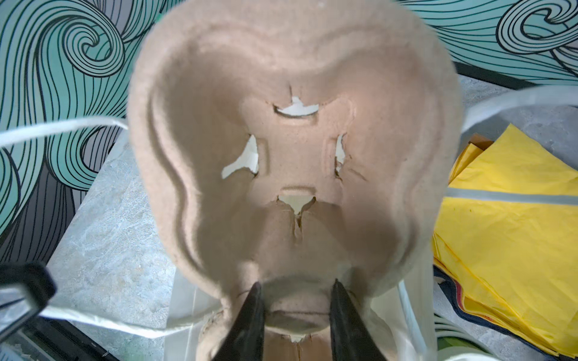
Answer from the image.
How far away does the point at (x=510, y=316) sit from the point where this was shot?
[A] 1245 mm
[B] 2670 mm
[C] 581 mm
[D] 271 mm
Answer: D
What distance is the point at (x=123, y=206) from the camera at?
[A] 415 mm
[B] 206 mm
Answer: A
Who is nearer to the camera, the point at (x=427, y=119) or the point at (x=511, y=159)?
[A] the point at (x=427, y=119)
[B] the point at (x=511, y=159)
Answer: A
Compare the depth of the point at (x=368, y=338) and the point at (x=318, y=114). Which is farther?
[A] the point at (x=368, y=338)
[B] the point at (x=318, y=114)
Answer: B
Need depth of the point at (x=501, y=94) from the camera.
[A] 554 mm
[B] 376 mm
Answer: B
